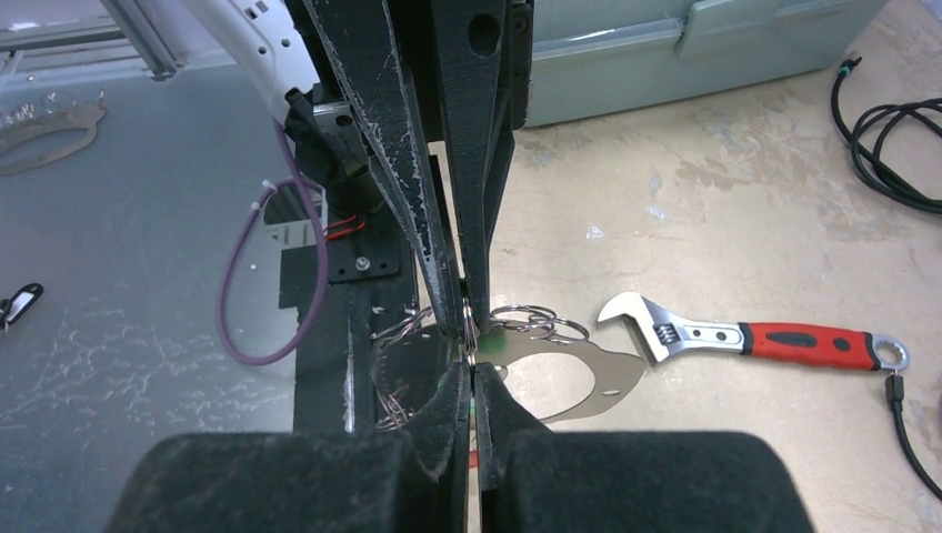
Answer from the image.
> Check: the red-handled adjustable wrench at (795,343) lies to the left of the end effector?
no
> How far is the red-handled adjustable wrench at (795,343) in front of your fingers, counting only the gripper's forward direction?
14.8 centimetres
